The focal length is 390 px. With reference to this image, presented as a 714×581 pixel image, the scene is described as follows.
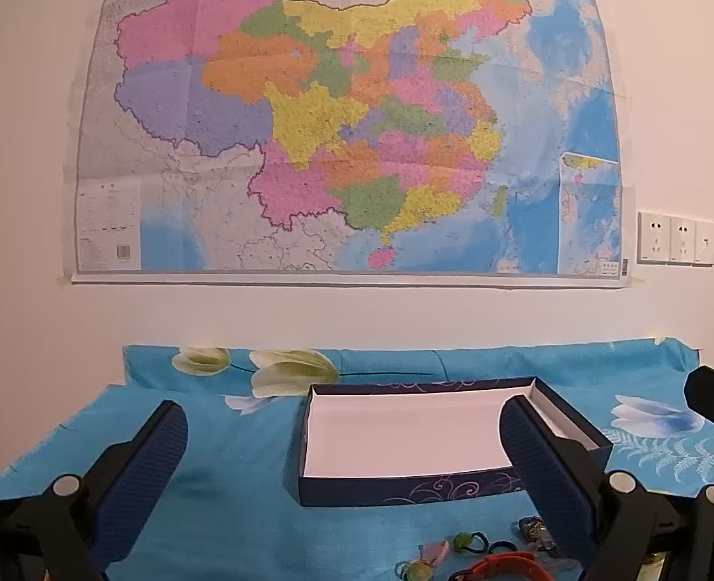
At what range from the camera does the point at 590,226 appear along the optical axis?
53.4 cm

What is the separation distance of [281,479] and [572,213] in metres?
0.537

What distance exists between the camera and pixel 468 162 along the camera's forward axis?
51.0 cm

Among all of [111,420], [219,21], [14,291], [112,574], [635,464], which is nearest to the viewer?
[112,574]

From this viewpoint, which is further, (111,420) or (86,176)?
(86,176)

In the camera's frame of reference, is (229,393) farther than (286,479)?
Yes

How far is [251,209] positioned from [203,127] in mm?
144

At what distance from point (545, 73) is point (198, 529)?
71.2 centimetres

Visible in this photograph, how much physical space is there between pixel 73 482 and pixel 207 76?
57.3 cm

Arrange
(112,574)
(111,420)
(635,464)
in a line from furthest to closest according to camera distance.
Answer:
(111,420)
(635,464)
(112,574)

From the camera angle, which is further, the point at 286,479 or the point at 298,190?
the point at 298,190

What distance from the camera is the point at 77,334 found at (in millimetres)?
534

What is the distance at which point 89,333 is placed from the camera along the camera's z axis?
1.751ft

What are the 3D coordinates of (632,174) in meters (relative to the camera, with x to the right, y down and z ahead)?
(0.471, -0.195, 0.523)

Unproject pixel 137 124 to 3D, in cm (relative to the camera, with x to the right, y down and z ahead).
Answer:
(-33.2, -25.3, 48.7)

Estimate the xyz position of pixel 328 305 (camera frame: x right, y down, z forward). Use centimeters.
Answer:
(-3.9, 2.1, 53.9)

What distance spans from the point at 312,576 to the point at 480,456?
21.1 centimetres

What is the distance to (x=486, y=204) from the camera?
522mm

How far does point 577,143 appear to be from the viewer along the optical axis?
0.512 meters

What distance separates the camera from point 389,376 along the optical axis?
1.729ft

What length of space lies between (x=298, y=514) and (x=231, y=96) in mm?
520

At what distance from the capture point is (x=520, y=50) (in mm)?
484

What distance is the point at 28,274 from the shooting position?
0.515m
